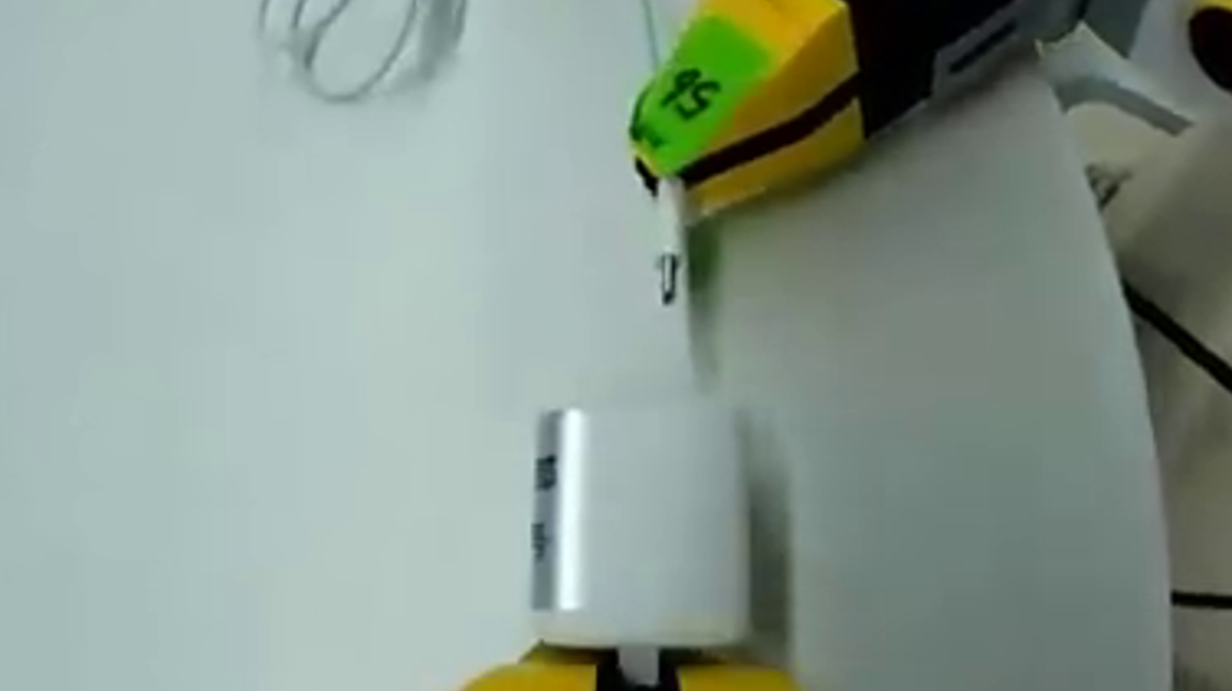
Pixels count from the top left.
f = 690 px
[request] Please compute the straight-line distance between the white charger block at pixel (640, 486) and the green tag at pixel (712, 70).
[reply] Approximately 3.0 in.
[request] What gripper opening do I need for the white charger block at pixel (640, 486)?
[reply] Approximately 1.2 in.
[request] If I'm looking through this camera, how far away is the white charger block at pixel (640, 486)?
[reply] Approximately 3.9 in.
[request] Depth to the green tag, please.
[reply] Approximately 4.9 in.
